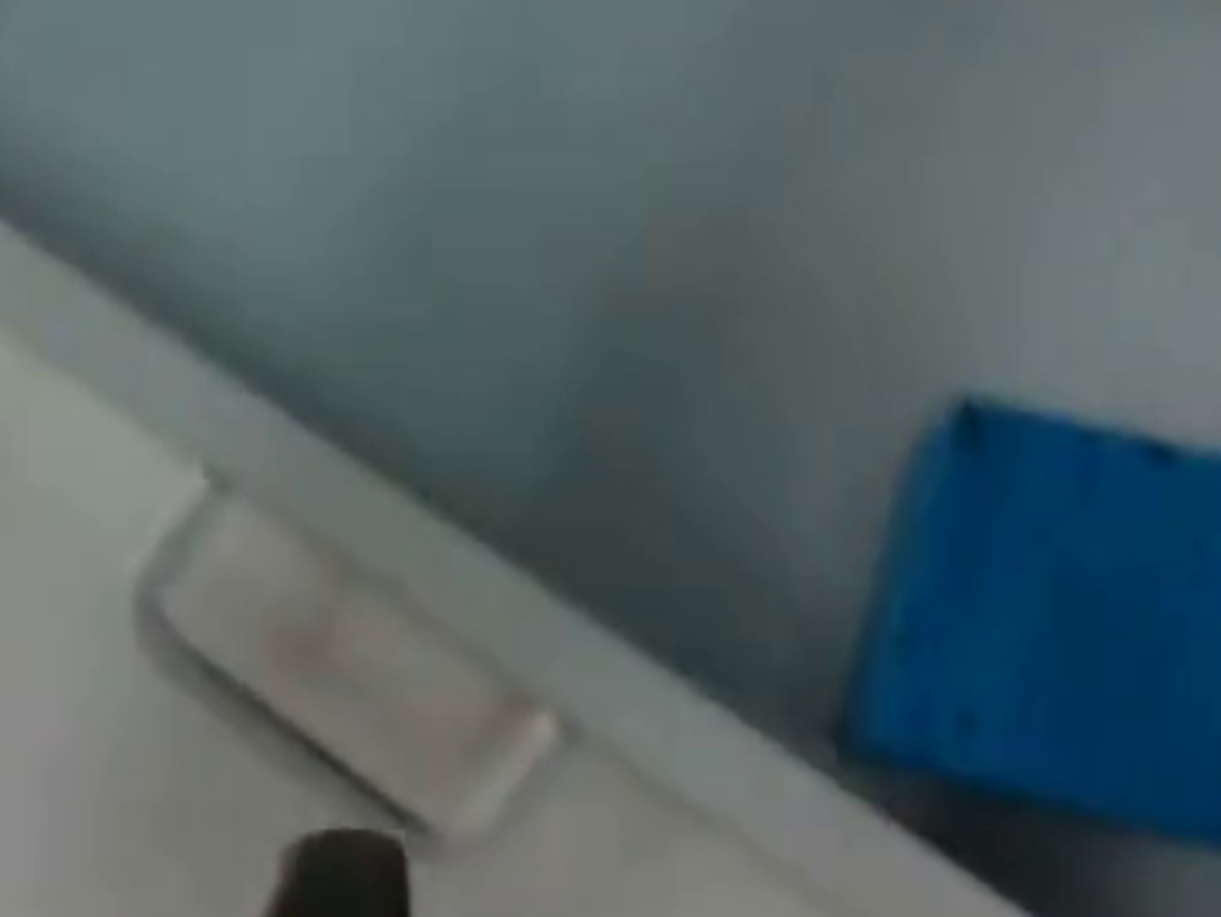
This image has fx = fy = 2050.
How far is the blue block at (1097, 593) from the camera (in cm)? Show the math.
Actual size ≈ 5.3 cm
Endpoints: (1045, 806), (1137, 437)
Size in the image = sqrt((1137 - 1045)^2 + (806 - 437)^2) = 380 px
Distance from the camera = focal length * actual size / size in the image = 2050 * 5.3 / 380 = 28.6 cm
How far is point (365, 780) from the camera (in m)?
0.325
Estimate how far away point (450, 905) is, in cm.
31.8
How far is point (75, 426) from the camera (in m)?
0.347
